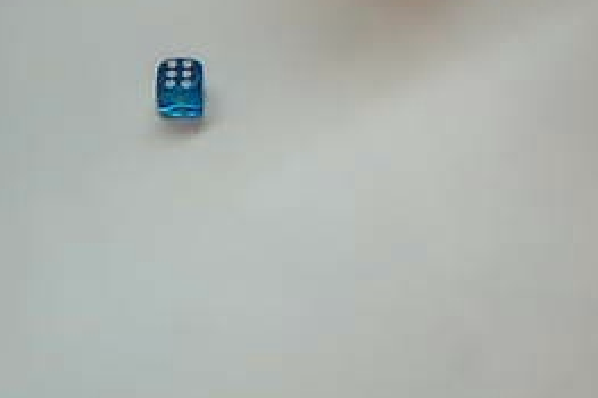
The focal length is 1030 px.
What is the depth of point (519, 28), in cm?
29.2
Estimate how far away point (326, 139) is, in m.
0.266
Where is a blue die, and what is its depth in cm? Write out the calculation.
Position in the image: (178, 73)
Endpoints: (179, 57), (179, 119)
Size in the image = 119 - 57 = 62 px
Actual size ~ 1.6 cm
Depth = focal length * actual size / size in the image = 1030 * 1.6 / 62 = 26.6 cm
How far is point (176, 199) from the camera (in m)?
0.254
